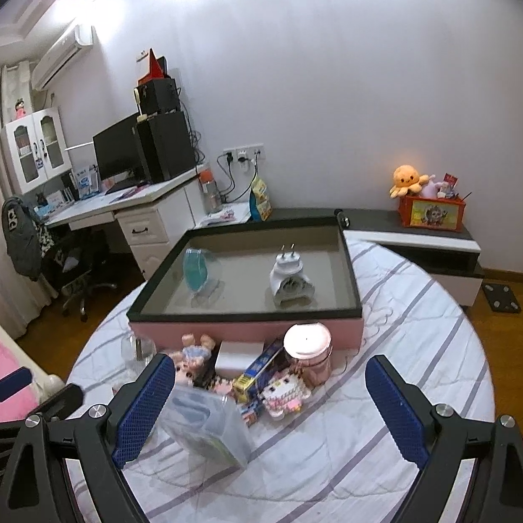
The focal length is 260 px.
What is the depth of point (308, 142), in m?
1.193
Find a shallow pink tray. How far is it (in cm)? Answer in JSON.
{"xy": [248, 325], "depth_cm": 26.8}
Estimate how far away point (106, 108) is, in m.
1.278
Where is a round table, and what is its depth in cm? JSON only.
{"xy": [420, 319], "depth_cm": 28.1}
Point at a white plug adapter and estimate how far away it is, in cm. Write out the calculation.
Location: (290, 277)
Edges: (276, 256), (296, 299)
Size in pixels = sqrt((296 - 276)**2 + (299 - 256)**2) = 47 px
Actual size ~ 6.3 cm
Distance from the camera = focal length * actual size / size in pixels = 260 * 6.3 / 47 = 34.9 cm
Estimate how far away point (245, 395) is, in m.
0.212
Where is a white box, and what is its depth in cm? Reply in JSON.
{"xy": [239, 355], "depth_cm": 26.9}
